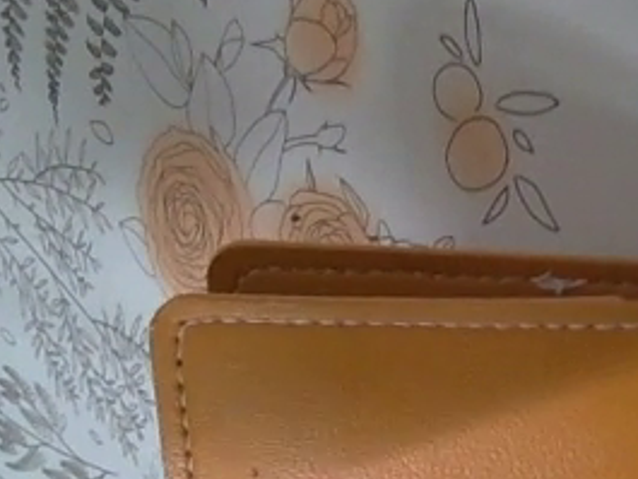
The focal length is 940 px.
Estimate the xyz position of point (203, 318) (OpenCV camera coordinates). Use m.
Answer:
(-0.013, 0.010, 0.116)

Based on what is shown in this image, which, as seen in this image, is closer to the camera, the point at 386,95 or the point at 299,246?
the point at 299,246

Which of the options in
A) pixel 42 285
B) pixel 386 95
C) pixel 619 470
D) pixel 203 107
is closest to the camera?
pixel 619 470

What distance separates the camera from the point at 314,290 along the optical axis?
4.82 inches

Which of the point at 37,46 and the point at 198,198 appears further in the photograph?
the point at 37,46

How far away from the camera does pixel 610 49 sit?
0.127m

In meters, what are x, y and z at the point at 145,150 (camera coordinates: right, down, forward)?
(-0.036, -0.019, 0.218)

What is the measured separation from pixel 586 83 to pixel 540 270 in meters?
0.028

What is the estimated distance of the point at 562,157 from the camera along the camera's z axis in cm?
13.5

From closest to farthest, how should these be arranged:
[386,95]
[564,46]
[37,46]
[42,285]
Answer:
[564,46] < [386,95] < [37,46] < [42,285]

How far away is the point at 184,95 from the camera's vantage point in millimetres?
203

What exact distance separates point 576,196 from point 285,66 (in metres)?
0.066

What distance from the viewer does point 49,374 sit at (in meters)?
0.275

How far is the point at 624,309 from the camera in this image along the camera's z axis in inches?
4.10

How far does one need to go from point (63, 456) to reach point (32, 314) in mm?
41

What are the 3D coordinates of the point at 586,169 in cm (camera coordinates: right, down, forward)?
(3.8, -1.0, 13.2)

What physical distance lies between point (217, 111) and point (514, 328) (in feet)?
0.343

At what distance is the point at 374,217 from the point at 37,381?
0.152 meters

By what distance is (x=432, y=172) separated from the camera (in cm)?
15.5

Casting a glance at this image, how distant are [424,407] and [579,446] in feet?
0.062

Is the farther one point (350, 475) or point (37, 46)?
point (37, 46)

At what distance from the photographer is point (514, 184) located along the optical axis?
0.143m

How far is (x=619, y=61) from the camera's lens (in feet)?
0.412
